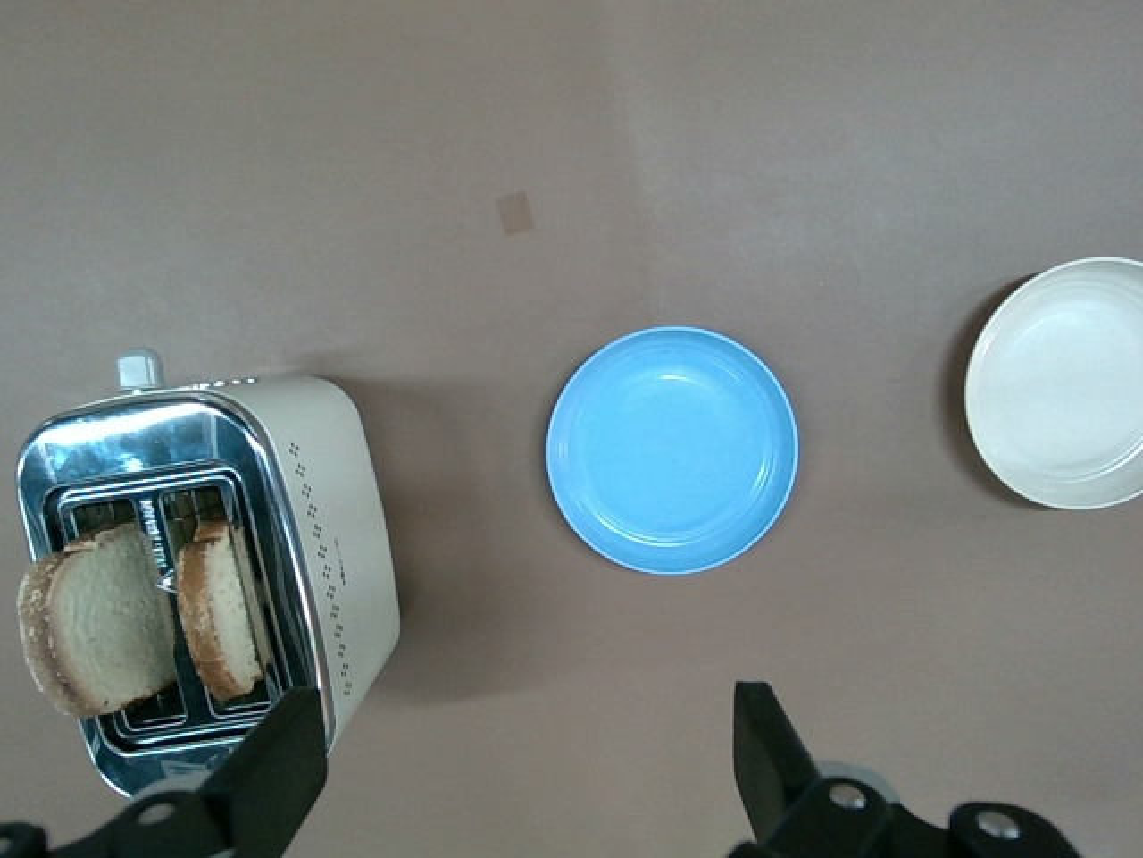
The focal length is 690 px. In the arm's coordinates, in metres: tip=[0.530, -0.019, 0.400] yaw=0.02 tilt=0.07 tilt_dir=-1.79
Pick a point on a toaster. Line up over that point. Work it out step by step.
Toaster: pixel (263, 454)
Spot straight below the gripper: (572, 439)
Gap right in the picture ≈ -0.171 m
Gap up in the picture ≈ 0.020 m (as if seen from straight overhead; perspective puts the point's pixel below the landing spot)
Picture right, in the arm's axes = (cos(yaw), sin(yaw)) = (cos(0.02), sin(0.02)) = (1.000, 0.020)
Picture up, in the arm's axes = (-sin(yaw), cos(yaw)) = (-0.020, 1.000)
Move = gap right × picture right + gap up × picture up = -0.171 × (1.000, 0.020) + 0.020 × (-0.020, 1.000) = (-0.171, 0.017) m
Target = tip + move = (0.530, -0.019) + (-0.171, 0.017) = (0.359, -0.002) m
Distance to move = √((-0.171)² + 0.017²) = 0.172 m
Already lined up (within 0.02 m)? 0.172 ≥ 0.02, so no
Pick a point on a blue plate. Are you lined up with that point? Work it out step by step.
Blue plate: pixel (672, 433)
Spot straight below the gripper: (572, 439)
Gap right in the picture ≈ 0.081 m
Gap up in the picture ≈ 0.002 m
Picture right, in the arm's axes = (cos(yaw), sin(yaw)) = (cos(0.02), sin(0.02)) = (1.000, 0.020)
Picture up, in the arm's axes = (-sin(yaw), cos(yaw)) = (-0.020, 1.000)
Move = gap right × picture right + gap up × picture up = 0.081 × (1.000, 0.020) + 0.002 × (-0.020, 1.000) = (0.081, 0.004) m
Target = tip + move = (0.530, -0.019) + (0.081, 0.004) = (0.611, -0.015) m
Distance to move = √(0.081² + 0.004²) = 0.081 m
Lined up (within 0.02 m)? 0.081 ≥ 0.02, so no
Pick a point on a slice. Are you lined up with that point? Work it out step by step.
Slice: pixel (97, 621)
Spot straight below the gripper: (572, 439)
Gap right in the picture ≈ -0.259 m
Gap up in the picture ≈ -0.067 m
Picture right, in the arm's axes = (cos(yaw), sin(yaw)) = (cos(0.02), sin(0.02)) = (1.000, 0.020)
Picture up, in the arm's axes = (-sin(yaw), cos(yaw)) = (-0.020, 1.000)
Move = gap right × picture right + gap up × picture up = -0.259 × (1.000, 0.020) + (-0.067) × (-0.020, 1.000) = (-0.258, -0.072) m
Target = tip + move = (0.530, -0.019) + (-0.258, -0.072) = (0.272, -0.091) m
Distance to move = √((-0.258)² + (-0.072)²) = 0.268 m
Lined up (within 0.02 m)? 0.268 ≥ 0.02, so no
